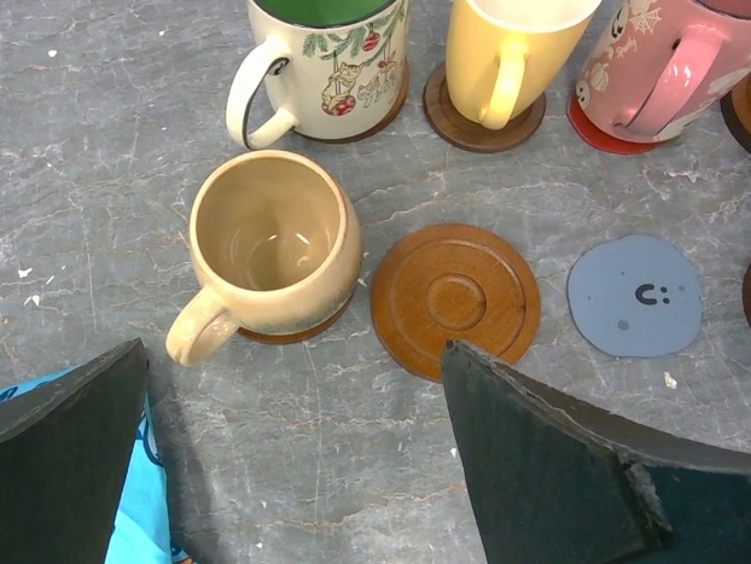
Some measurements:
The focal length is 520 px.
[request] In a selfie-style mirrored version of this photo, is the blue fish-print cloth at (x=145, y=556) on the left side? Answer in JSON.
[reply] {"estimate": "no"}
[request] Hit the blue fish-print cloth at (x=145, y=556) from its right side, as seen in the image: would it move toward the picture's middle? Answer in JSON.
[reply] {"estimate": "no"}
